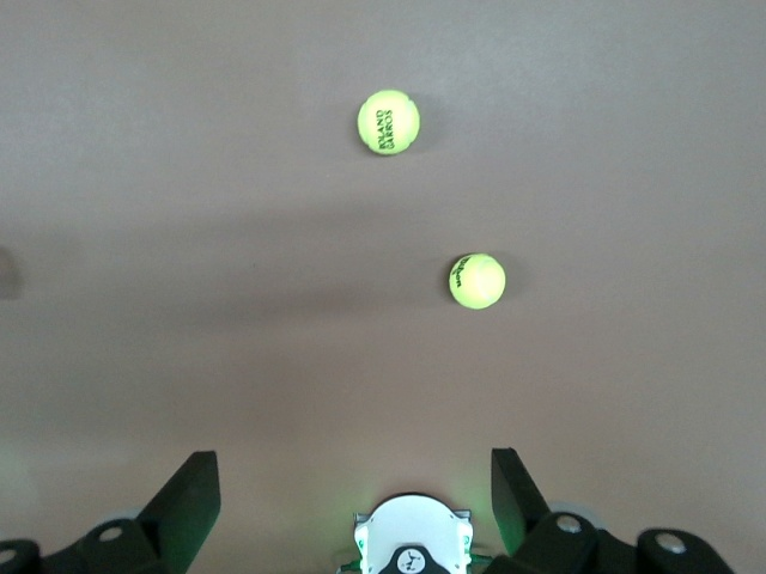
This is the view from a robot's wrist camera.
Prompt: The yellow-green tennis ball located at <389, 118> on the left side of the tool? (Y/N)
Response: N.

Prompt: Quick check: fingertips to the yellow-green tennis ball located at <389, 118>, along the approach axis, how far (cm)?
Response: 35.6

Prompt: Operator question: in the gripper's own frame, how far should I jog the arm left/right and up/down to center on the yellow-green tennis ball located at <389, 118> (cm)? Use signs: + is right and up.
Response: [1.8, 20.2]

